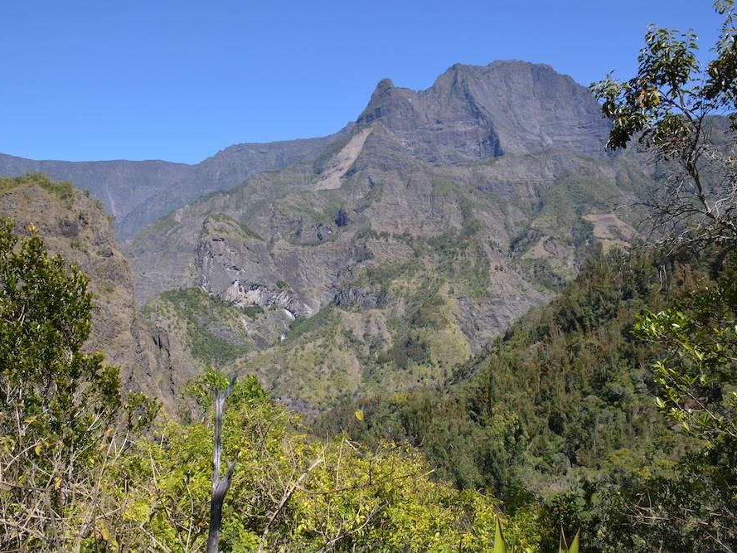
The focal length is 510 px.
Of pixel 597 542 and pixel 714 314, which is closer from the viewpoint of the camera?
pixel 714 314

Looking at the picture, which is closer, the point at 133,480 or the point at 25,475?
the point at 25,475

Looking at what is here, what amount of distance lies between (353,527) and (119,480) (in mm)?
6876

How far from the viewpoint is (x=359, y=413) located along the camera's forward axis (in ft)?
24.0

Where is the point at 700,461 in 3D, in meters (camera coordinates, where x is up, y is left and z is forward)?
(-4.00, -7.19, 10.96)

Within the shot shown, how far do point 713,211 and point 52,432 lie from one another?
14.8 m

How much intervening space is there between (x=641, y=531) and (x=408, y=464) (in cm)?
1134

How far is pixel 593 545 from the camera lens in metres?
22.5

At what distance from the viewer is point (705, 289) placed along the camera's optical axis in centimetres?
924

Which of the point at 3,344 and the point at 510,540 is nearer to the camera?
the point at 3,344

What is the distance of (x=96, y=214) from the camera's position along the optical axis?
7698 centimetres

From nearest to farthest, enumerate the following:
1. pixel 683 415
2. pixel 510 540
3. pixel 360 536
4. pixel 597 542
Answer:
pixel 683 415, pixel 360 536, pixel 510 540, pixel 597 542

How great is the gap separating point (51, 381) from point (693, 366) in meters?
15.1

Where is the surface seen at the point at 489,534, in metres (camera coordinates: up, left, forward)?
(-9.35, -4.39, 18.39)

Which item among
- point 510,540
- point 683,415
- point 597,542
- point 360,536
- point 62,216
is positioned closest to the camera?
point 683,415

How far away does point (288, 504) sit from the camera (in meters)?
12.5

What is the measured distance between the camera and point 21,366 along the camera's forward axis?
12.9 meters

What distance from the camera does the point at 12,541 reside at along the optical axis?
8.17 m

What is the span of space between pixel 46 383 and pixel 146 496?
22.7ft

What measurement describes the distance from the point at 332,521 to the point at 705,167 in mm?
10830

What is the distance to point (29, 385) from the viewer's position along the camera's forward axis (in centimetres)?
1337

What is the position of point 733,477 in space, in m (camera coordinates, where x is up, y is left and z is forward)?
(-4.23, -7.67, 10.64)

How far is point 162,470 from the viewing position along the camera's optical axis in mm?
15791
